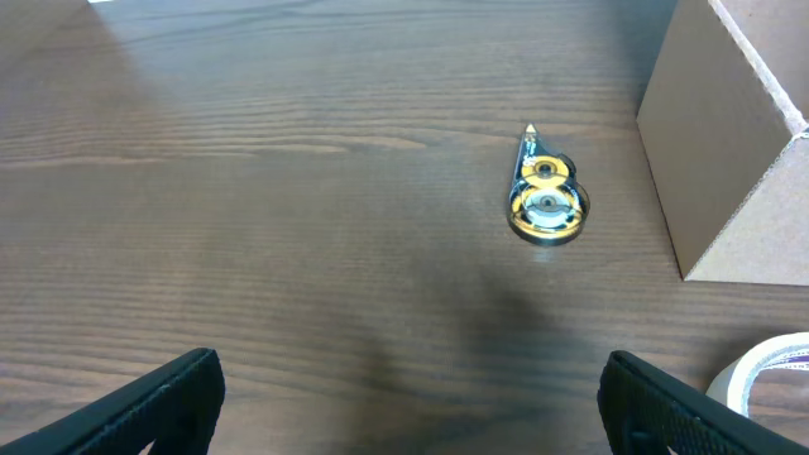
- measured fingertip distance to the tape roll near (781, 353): 0.17m.
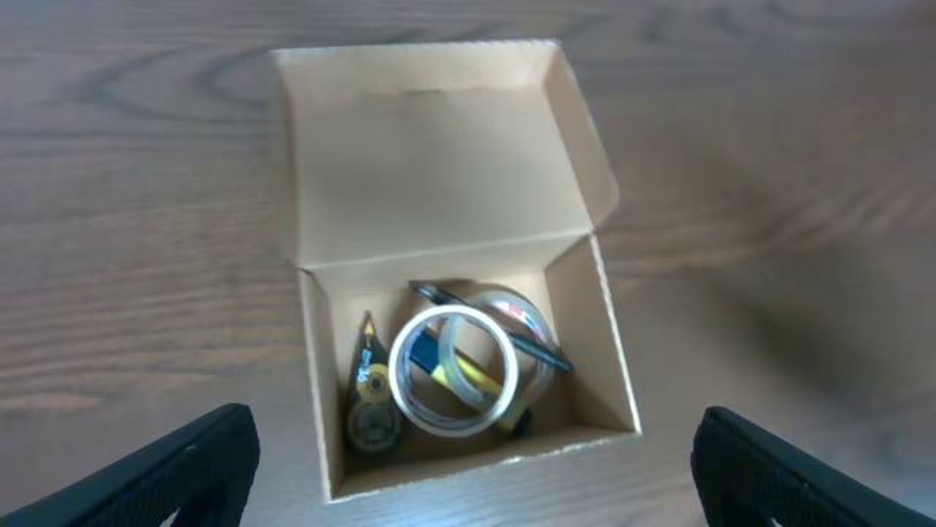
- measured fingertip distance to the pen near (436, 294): 0.26m.
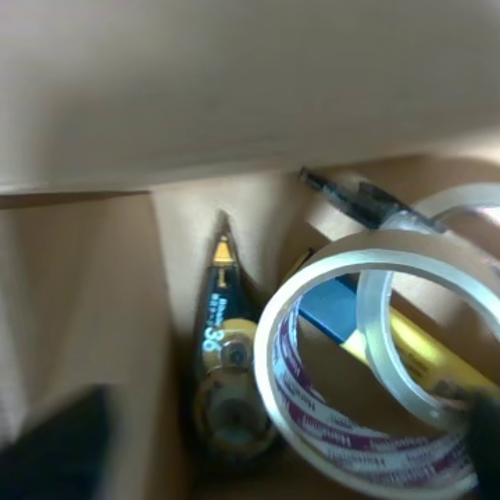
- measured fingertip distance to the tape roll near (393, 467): 0.09m.
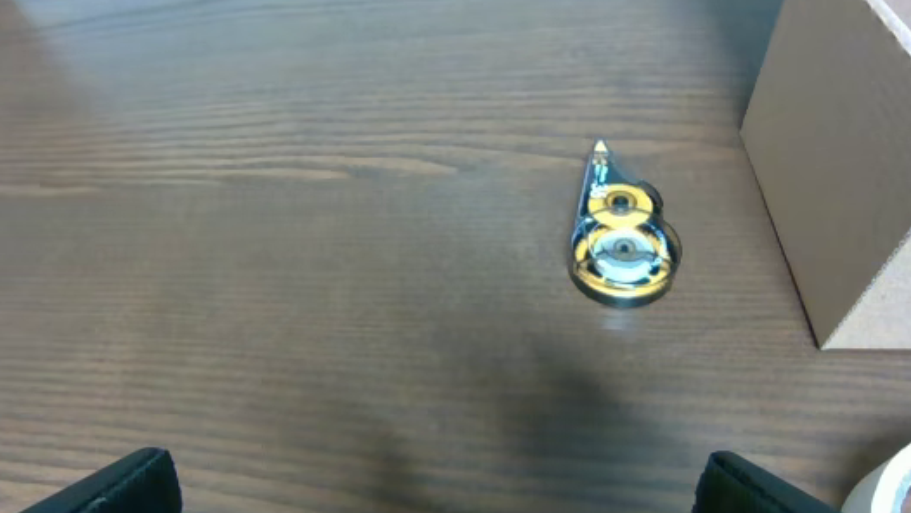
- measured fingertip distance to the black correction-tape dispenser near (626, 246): 0.18m.
